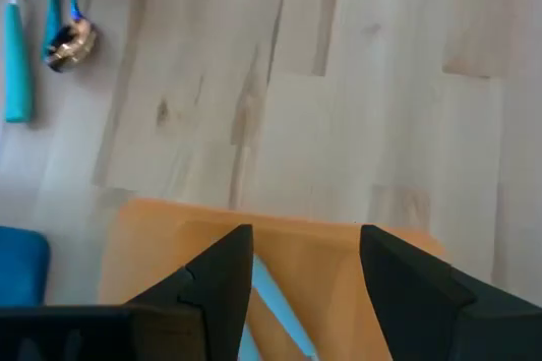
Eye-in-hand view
(1) For the next grasp on the teal handle near (17, 66), shift left or shift right?
Solution: left
(2) How far above or below the gripper's pointing line does the teal handle near (17, 66) sit in the in-hand camera? No need to be exact.
Solution: up 2 in
(3) The teal handle near (17, 66): how far in front of the fingers, along the direction the hand points? No need to be exact.
Solution: ~8 in
